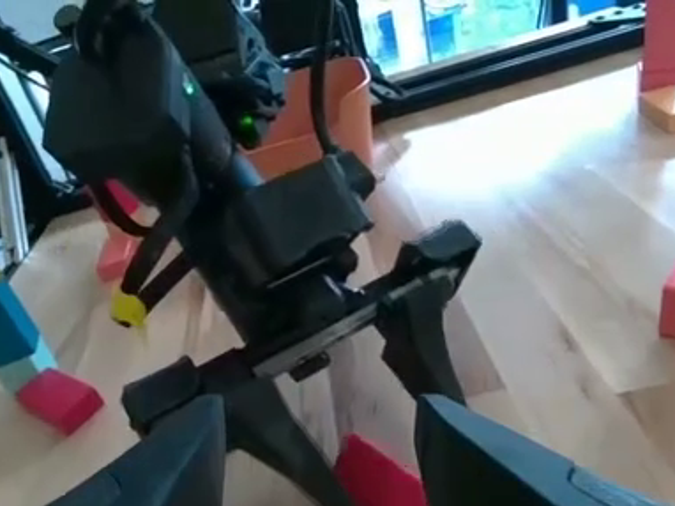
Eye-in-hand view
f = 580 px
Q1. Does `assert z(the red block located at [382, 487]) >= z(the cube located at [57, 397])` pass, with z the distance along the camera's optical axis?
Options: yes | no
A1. no

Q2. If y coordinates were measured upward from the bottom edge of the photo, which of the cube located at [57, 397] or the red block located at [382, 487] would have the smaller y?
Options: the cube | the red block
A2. the red block

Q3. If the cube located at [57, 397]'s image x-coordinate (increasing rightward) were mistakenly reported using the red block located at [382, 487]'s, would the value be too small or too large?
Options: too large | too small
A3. too large

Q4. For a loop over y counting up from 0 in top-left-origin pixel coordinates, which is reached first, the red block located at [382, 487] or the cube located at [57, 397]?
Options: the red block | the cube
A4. the cube

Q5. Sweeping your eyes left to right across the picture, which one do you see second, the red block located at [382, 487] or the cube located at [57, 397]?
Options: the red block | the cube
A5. the red block

